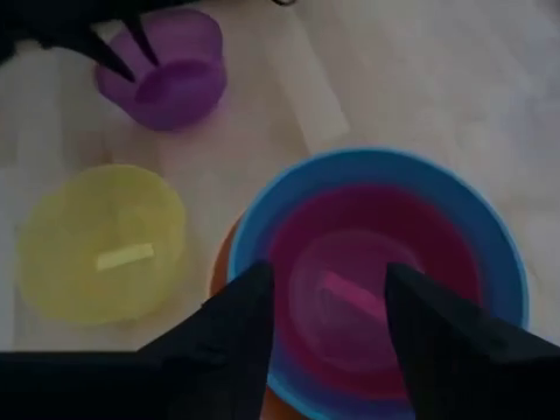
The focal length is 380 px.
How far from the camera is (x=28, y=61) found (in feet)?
1.368

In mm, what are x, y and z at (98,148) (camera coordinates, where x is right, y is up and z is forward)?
(-171, 58, 358)

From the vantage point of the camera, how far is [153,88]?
14.80 inches

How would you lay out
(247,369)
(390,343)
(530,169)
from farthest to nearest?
(530,169)
(390,343)
(247,369)

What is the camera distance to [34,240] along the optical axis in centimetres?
29.0

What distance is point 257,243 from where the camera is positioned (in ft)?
0.723

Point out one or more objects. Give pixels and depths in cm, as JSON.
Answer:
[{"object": "blue bowl", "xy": [379, 175], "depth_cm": 23.5}, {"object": "red bowl", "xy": [361, 274], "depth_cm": 24.9}]

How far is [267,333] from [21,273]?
0.827ft

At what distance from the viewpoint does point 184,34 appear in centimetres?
40.1

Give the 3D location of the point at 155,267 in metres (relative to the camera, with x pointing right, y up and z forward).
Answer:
(-0.098, -0.046, 0.300)

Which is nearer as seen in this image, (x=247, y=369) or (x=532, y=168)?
(x=247, y=369)

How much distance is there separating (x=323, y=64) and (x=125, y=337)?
316mm

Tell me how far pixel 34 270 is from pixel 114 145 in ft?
0.440

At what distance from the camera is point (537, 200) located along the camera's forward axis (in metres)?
0.314

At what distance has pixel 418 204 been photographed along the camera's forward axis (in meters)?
0.233

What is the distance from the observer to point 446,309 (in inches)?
2.82

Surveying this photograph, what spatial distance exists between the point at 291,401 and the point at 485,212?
14.4 cm

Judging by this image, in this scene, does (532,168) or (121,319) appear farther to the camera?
(532,168)
